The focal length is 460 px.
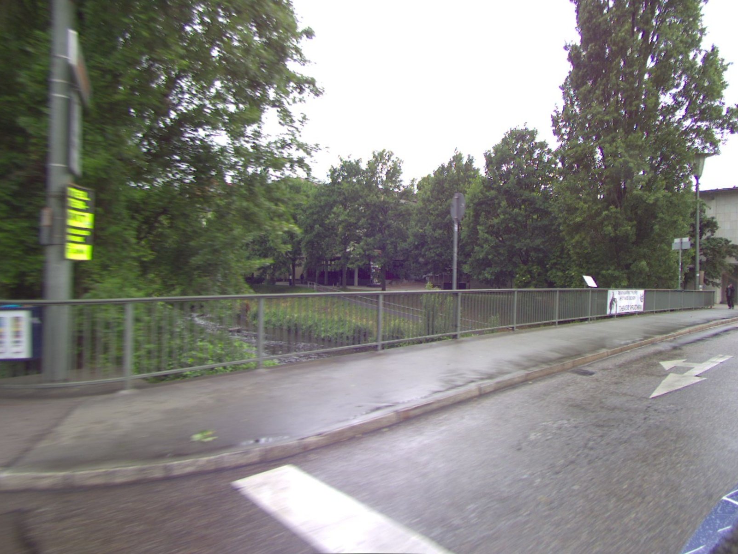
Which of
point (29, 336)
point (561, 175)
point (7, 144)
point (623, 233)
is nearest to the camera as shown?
point (29, 336)

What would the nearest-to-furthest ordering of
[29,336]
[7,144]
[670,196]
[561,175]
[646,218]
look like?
[29,336] → [7,144] → [670,196] → [646,218] → [561,175]

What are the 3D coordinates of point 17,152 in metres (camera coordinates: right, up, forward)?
(-5.18, 1.76, 6.73)

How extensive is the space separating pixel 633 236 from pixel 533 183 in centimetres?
1191

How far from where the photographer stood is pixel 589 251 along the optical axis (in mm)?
30811

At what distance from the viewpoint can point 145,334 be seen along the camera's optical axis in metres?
6.43

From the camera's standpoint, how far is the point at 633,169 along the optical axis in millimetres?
26663

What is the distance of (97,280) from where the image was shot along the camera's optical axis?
7.11m

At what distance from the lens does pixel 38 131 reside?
227 inches

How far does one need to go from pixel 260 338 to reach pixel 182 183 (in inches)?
174

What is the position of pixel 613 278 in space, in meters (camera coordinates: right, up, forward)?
(15.17, -0.08, 28.34)

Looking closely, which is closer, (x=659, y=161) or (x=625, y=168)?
(x=659, y=161)

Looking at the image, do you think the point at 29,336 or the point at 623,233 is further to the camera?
the point at 623,233

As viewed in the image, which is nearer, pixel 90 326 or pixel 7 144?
pixel 90 326

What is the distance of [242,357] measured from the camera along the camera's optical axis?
17755 millimetres

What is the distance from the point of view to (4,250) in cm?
648

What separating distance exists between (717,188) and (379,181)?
30.1 m

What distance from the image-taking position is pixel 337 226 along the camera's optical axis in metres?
47.3

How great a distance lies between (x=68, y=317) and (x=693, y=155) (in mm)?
31046

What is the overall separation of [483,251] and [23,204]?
100ft

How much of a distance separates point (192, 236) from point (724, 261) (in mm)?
43431

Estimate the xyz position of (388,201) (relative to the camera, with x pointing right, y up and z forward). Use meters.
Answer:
(1.88, 7.08, 44.35)

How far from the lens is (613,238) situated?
30.6m
